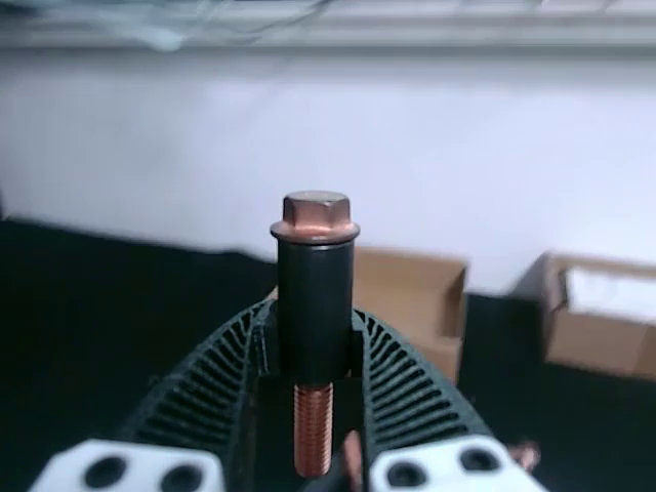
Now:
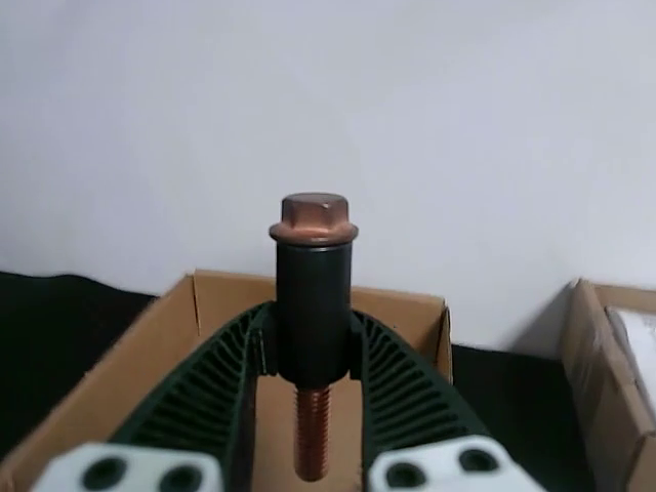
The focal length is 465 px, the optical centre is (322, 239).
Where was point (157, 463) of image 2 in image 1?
on the gripper
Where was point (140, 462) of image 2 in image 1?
on the gripper
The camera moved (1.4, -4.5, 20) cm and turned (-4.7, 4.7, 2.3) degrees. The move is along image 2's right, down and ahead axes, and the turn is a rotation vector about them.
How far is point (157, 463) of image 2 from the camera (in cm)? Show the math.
In image 1: it moves with the camera, so can't triangulate
Depth by eye ≈ 7.1 cm
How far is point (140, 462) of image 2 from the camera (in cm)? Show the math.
In image 1: it moves with the camera, so can't triangulate
Depth by eye ≈ 7.1 cm
